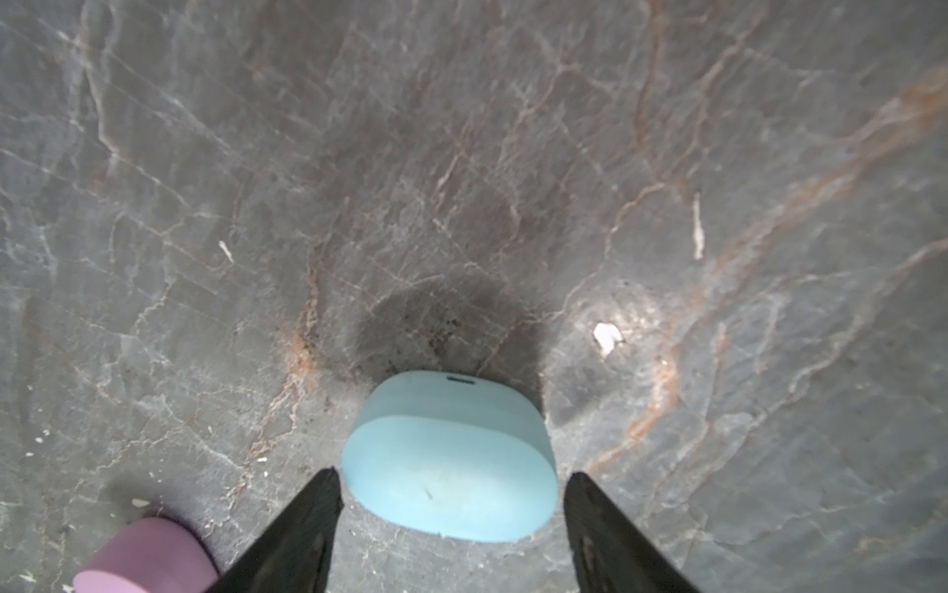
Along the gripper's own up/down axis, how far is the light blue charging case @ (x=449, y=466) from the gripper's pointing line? up by 15 mm
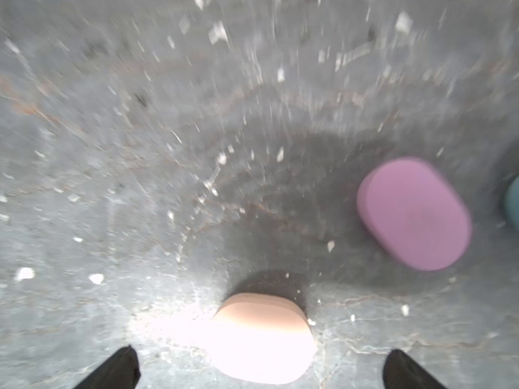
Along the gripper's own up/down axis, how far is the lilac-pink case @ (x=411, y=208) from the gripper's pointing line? up by 32 mm
